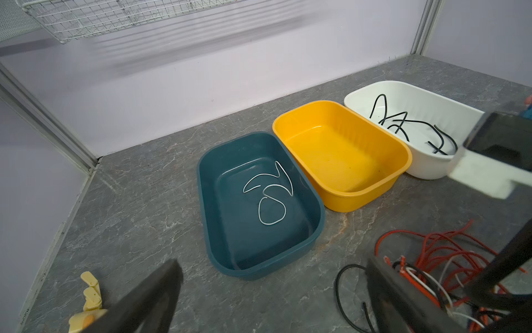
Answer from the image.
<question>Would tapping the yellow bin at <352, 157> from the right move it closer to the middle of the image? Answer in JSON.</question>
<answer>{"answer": "yes"}</answer>
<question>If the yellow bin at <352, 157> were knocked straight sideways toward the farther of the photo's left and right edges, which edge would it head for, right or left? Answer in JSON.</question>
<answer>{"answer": "left"}</answer>
